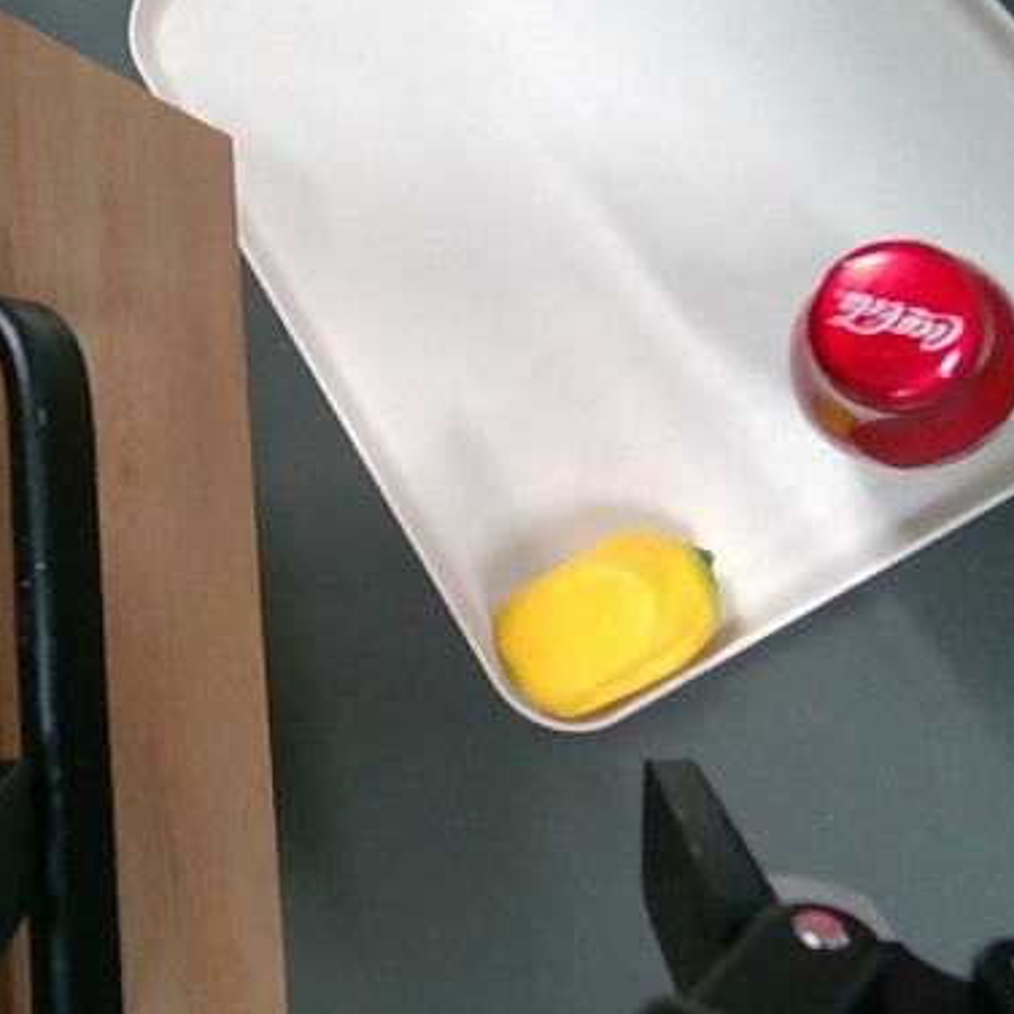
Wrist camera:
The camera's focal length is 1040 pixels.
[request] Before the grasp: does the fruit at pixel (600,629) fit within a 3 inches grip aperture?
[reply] yes
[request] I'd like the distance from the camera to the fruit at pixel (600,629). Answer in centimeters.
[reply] about 34.7 centimeters
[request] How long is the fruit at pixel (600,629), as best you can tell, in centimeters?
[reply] about 7.8 centimeters
